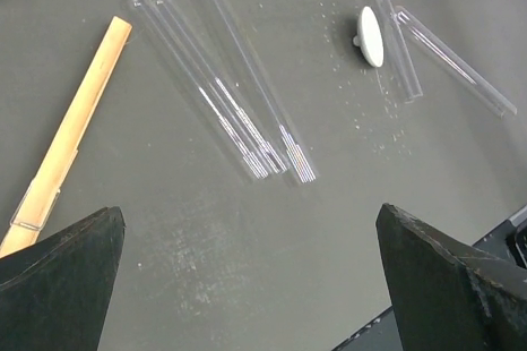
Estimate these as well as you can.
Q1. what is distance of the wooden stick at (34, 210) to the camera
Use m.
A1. Around 0.215 m

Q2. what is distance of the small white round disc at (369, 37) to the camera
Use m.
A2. Around 0.378 m

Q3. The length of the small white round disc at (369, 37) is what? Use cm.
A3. Around 4.8 cm

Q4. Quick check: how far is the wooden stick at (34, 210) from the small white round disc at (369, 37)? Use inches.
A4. Around 11.6 in

